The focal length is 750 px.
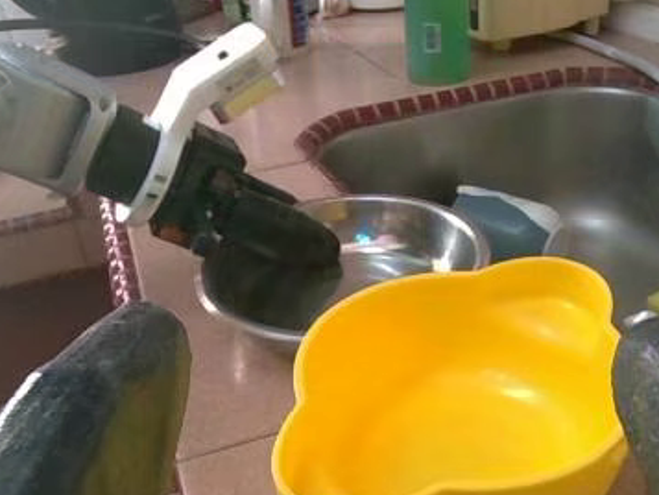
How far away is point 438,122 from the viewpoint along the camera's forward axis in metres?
0.693

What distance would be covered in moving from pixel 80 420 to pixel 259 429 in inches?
10.03

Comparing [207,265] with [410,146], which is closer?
[207,265]

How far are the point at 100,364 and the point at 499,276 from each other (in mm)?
226

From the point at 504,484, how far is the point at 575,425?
7.7 cm

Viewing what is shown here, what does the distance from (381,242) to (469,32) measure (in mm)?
351

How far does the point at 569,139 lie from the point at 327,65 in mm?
270

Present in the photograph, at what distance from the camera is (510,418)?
10.62 inches

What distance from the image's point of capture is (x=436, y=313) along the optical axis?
28.5 cm

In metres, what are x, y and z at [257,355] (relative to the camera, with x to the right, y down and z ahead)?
(-0.035, 0.053, 0.363)

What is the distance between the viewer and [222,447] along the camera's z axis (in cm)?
30.8

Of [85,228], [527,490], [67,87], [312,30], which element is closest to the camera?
[527,490]

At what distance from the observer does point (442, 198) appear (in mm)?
721

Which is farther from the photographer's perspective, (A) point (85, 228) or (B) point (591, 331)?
(A) point (85, 228)

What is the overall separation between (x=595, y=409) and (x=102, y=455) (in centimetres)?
21.4

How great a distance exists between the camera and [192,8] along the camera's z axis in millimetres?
1104

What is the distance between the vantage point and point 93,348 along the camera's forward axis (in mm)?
82

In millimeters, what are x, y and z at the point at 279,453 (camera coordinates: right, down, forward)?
(-14, 59, 209)

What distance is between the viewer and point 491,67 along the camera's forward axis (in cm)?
74.6

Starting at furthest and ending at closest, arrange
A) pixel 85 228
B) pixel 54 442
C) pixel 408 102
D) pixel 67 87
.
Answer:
pixel 85 228
pixel 408 102
pixel 67 87
pixel 54 442

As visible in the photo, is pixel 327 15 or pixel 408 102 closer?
pixel 408 102

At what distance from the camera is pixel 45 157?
36.4 cm

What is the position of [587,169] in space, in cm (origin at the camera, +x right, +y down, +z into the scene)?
(25.1, -7.6, 72.1)
